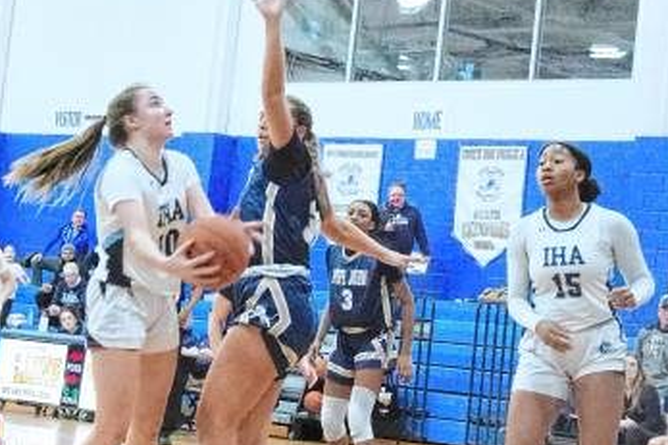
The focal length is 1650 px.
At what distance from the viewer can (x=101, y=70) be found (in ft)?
69.6

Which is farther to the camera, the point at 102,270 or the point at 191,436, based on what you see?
the point at 191,436

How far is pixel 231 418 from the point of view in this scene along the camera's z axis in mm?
6020

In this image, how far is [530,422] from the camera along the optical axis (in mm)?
6618

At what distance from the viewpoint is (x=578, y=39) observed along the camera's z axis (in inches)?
682

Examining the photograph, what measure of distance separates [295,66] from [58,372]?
4.84 metres

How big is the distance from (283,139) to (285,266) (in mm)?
484

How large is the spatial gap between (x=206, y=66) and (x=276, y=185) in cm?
1404

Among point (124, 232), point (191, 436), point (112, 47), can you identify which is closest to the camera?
point (124, 232)

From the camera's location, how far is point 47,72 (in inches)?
858

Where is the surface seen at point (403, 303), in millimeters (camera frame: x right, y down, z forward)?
(420, 491, 10099)

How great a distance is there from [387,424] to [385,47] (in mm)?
4507

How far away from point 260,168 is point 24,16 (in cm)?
1655

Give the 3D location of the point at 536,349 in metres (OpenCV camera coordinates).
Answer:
(0.82, 0.51, 6.75)

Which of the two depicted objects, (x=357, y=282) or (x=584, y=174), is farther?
(x=357, y=282)

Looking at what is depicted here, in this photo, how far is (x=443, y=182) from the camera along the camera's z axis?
1808 cm

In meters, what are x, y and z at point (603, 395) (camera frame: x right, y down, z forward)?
(1.06, 0.68, 6.61)

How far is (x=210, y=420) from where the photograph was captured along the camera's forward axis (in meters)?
6.00

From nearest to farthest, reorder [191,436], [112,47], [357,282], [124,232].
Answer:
[124,232] < [357,282] < [191,436] < [112,47]

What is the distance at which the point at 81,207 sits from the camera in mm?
21060

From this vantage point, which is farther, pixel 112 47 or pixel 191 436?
pixel 112 47

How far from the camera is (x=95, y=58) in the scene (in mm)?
21307

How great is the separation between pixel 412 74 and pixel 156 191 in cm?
1263
